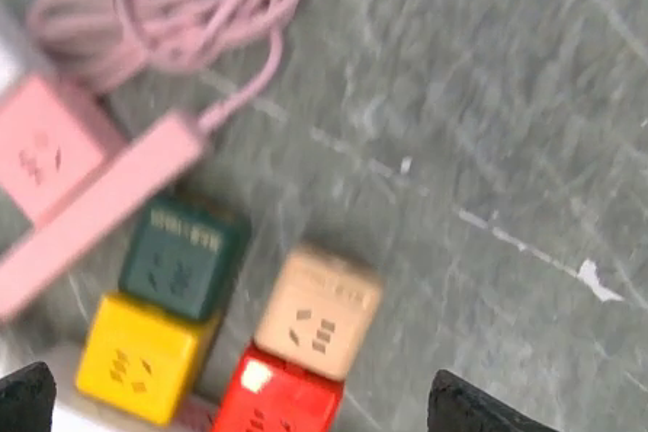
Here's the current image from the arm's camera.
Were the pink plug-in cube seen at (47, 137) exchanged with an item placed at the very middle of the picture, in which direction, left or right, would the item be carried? left
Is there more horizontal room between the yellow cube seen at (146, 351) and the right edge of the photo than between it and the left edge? yes
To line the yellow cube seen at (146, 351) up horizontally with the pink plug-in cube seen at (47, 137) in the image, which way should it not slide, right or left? right
